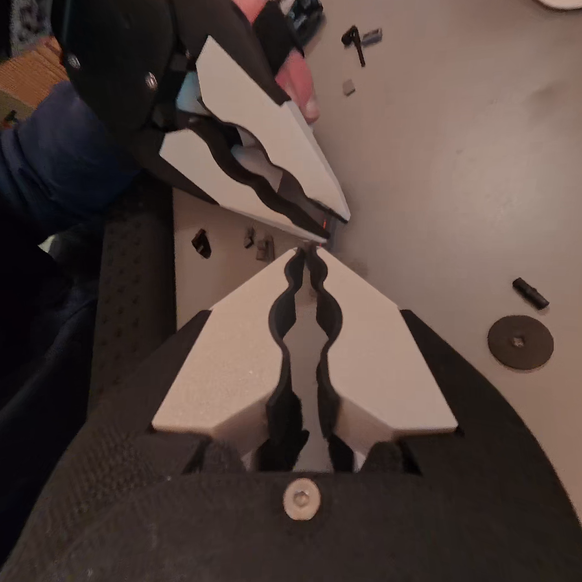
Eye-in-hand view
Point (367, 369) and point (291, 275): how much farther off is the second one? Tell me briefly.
42 millimetres, approximately.
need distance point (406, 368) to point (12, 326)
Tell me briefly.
About 382 millimetres.
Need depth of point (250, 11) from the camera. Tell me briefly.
That's 151 millimetres.
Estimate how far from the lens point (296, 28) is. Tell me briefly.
It's 286 millimetres away.
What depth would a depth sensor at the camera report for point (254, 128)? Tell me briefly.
Close to 150 millimetres.
